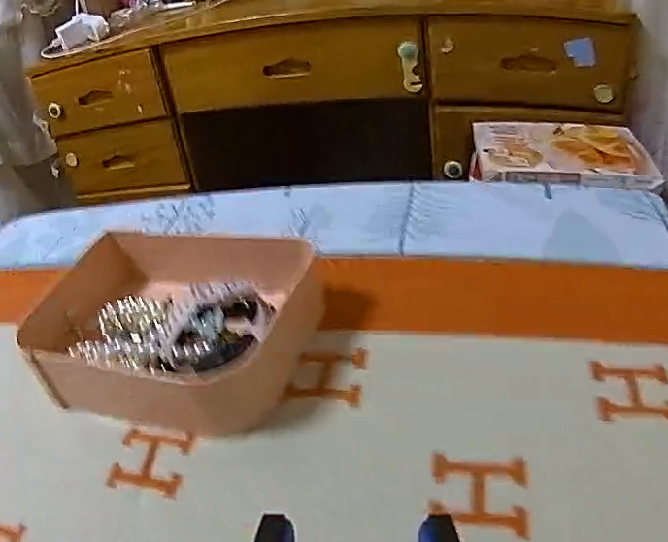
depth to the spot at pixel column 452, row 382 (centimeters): 31.7
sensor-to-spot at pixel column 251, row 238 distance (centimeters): 38.3
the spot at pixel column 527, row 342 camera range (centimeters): 33.3
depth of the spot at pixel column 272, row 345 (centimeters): 31.0
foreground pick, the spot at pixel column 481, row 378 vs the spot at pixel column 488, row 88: spot at pixel column 481, row 378
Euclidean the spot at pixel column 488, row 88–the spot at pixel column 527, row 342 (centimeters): 73.4
